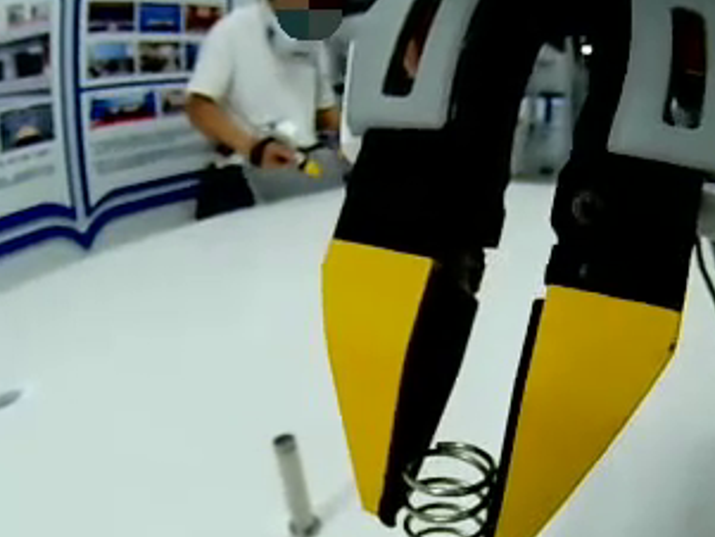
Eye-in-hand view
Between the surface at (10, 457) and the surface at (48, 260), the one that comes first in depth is the surface at (10, 457).
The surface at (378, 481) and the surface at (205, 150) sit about one hundred eight inches from each other.
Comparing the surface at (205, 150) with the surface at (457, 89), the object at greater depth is the surface at (205, 150).
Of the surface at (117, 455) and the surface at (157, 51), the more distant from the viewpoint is the surface at (157, 51).
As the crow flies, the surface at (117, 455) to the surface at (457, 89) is thirteen inches.
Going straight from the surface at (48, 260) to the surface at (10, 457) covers seventy-nine inches.
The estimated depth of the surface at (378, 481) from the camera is three inches.
